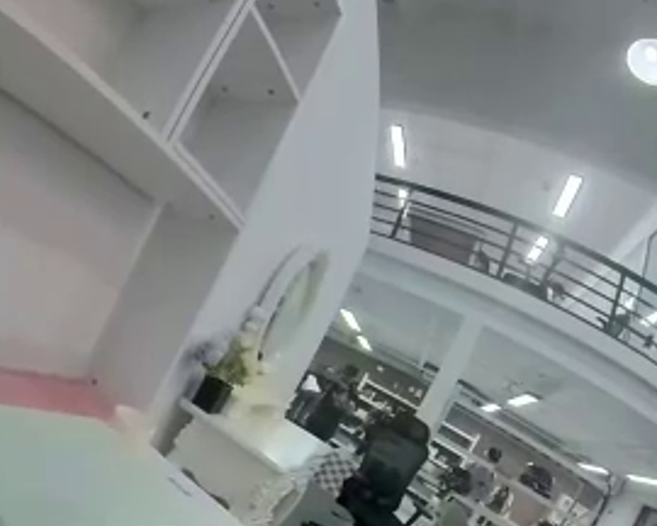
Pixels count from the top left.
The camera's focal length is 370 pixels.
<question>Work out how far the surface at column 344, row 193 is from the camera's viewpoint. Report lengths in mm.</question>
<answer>Its depth is about 2036 mm.</answer>
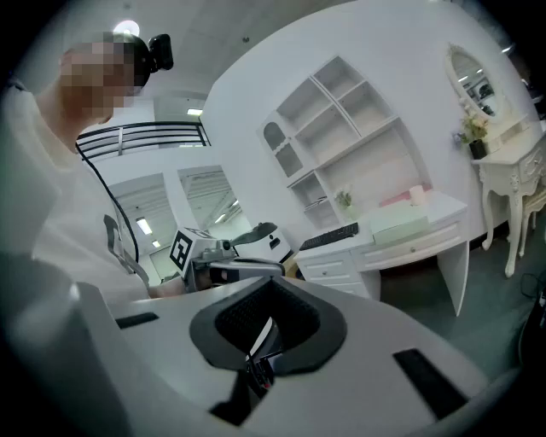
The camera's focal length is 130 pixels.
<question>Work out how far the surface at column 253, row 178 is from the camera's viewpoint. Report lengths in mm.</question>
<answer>Its depth is about 1668 mm.</answer>
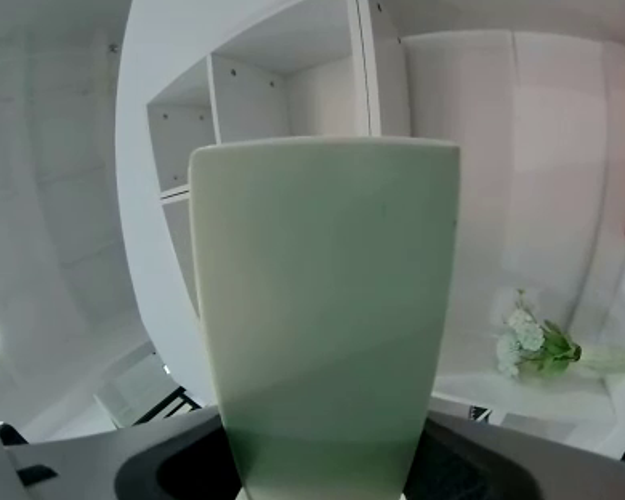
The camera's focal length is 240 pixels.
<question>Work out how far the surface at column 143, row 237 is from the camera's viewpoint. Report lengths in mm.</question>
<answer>Its depth is about 1427 mm.</answer>
